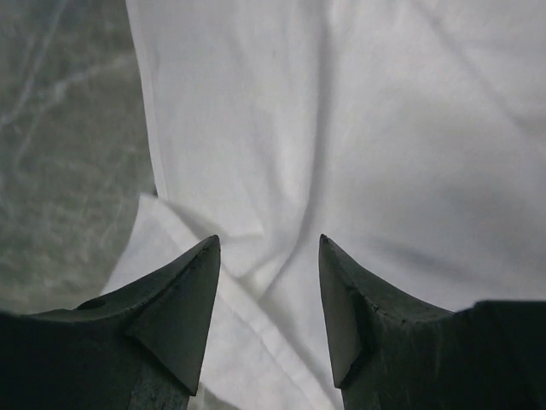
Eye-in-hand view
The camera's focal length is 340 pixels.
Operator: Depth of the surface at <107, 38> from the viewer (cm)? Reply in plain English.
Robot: Estimated at 25.1 centimeters.
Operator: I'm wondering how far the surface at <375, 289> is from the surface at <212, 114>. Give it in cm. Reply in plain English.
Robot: Approximately 19.2 centimeters.
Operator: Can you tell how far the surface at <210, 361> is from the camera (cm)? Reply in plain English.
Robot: Approximately 27.8 centimeters.
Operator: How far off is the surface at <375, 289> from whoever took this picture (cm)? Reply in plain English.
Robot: 8.8 centimeters.
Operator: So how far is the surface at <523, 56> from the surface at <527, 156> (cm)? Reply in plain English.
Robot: The distance is about 5.9 centimeters.
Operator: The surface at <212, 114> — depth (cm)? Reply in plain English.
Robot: The camera is 24.2 centimeters from the surface at <212, 114>.
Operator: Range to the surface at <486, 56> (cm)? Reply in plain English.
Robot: Roughly 20.0 centimeters.
